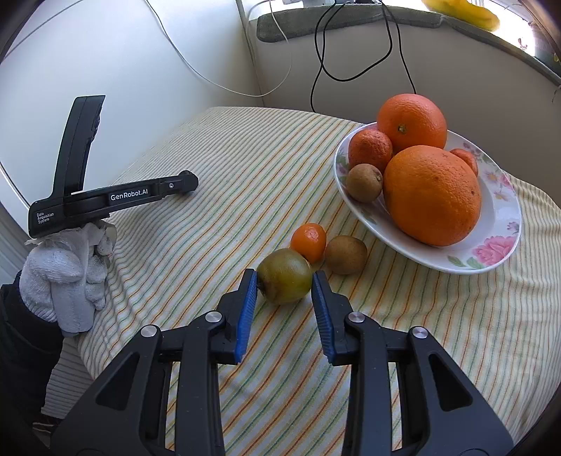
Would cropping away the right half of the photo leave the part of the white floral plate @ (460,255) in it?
No
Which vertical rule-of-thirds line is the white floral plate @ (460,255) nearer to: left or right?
Right
